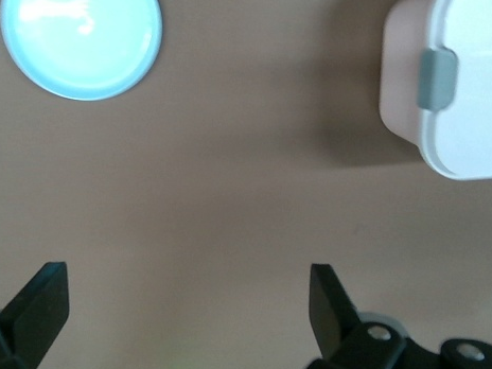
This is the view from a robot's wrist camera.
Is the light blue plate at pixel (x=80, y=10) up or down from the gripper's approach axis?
up
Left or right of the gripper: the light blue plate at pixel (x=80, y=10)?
left
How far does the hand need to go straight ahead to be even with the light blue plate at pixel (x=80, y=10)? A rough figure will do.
36 cm
